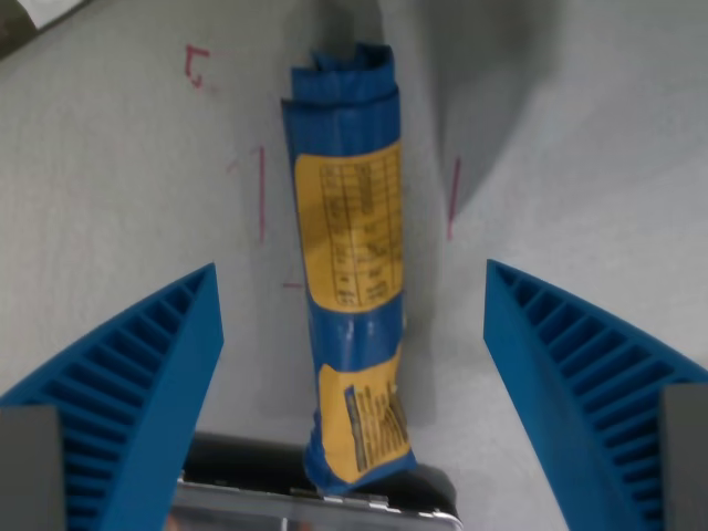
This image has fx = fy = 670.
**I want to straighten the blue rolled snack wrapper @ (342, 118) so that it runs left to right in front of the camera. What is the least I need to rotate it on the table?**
86 degrees

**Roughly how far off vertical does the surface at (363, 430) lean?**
85 degrees

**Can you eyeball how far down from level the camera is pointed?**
66 degrees

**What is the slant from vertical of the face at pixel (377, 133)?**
64 degrees

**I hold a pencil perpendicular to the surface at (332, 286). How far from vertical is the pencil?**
26 degrees

